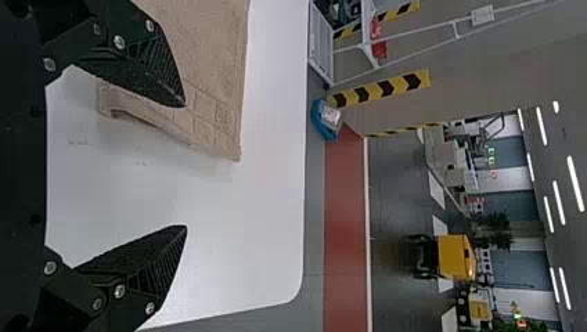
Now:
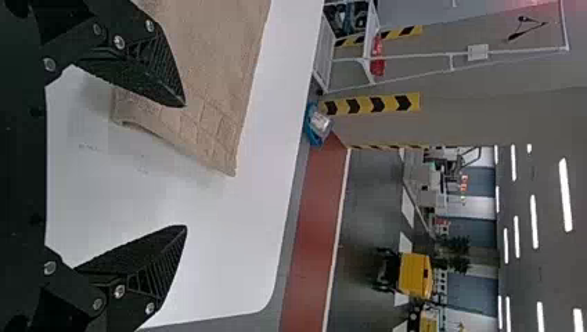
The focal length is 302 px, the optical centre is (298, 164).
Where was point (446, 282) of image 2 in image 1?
[490, 261]
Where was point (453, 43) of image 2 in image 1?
[454, 11]
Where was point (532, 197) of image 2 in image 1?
[568, 158]
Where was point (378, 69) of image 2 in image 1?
[381, 52]
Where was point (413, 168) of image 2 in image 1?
[434, 148]
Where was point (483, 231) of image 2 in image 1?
[521, 203]
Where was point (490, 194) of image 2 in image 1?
[522, 163]
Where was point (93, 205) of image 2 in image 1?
[93, 201]
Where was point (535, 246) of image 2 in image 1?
[581, 210]
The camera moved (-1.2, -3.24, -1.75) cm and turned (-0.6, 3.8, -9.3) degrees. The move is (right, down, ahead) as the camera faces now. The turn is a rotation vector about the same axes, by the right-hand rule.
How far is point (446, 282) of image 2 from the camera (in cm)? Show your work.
In image 1: (490, 261)
Lens distortion: small
Without the rotation = (490, 261) rotated by (0.6, -3.8, 9.3) degrees = (446, 281)
Parallax in y = 281 − 282 = -1 px, too small to triangulate
Depth ≈ 1345.6 cm
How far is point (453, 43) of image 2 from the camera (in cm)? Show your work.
In image 1: (454, 11)
Lens distortion: small
Without the rotation = (454, 11) rotated by (0.6, -3.8, 9.3) degrees = (452, 37)
Parallax in y = 37 − 43 = -6 px, too small to triangulate
Depth ≈ 216.6 cm
